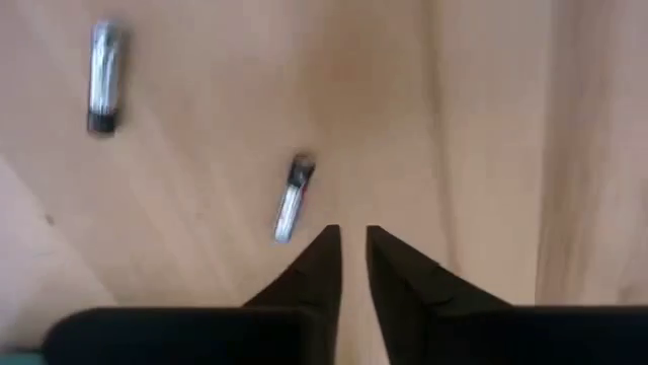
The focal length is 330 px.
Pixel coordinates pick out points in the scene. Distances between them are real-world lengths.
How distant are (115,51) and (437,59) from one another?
0.123m

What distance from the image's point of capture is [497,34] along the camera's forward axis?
12.2cm

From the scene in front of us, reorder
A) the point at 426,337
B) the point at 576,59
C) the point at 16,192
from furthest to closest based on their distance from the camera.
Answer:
the point at 16,192 > the point at 576,59 > the point at 426,337

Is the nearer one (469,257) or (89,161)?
(89,161)

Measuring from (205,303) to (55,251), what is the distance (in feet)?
0.266

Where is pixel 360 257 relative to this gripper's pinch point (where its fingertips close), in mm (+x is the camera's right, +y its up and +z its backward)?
(8, -18, -63)

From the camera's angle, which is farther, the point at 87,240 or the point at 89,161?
the point at 87,240

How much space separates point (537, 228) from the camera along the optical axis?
0.540 ft

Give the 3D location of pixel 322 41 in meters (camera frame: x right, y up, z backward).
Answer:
(-0.002, 0.054, -0.123)

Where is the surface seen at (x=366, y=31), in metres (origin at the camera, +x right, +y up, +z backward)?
(0.015, 0.057, -0.121)

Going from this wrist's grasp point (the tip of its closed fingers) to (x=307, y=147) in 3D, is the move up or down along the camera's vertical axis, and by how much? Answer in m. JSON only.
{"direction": "up", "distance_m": 0.036}

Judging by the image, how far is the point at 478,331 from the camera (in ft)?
0.146

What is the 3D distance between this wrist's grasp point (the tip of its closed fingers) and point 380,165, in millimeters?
49

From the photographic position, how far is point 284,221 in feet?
0.516

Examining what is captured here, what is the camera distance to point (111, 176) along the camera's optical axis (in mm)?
149

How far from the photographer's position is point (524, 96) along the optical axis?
0.133 metres

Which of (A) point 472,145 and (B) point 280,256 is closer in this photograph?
(A) point 472,145

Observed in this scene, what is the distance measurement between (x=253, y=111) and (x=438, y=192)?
9.1cm

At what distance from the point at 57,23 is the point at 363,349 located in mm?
223

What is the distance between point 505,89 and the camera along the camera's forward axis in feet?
0.432

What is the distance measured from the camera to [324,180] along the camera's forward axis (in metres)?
0.151

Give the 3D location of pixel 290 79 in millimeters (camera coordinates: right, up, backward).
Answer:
(-15, 42, -129)

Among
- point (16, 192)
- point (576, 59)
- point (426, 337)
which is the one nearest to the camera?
point (426, 337)

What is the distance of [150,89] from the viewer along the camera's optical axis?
130 millimetres

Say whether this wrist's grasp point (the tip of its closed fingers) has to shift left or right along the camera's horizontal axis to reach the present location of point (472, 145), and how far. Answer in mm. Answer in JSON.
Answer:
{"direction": "right", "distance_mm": 53}

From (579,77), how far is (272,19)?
0.401ft

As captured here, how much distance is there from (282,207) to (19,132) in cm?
11.6
